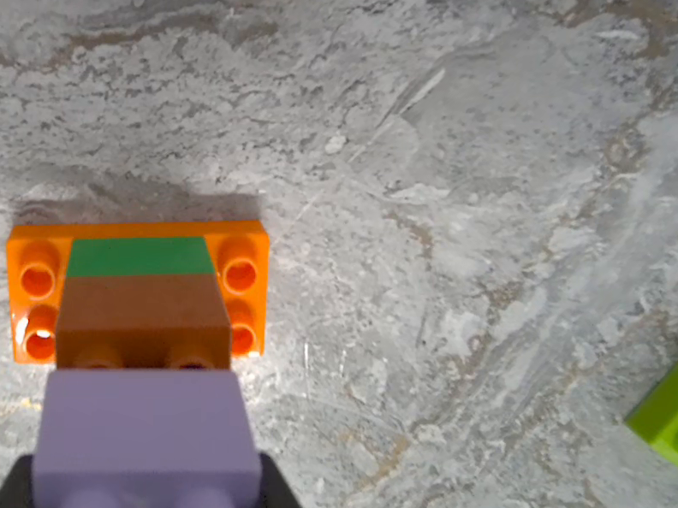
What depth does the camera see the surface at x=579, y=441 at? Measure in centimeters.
The camera is 21 cm from the surface at x=579, y=441.
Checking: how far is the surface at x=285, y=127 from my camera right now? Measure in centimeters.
Roughly 14 cm from the viewpoint.
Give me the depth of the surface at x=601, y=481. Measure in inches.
Looks like 9 in.
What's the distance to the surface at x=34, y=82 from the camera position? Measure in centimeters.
Looks like 12 cm.
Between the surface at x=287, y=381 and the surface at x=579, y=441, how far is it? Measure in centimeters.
9 cm or so.
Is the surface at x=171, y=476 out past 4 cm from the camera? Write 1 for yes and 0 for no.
1
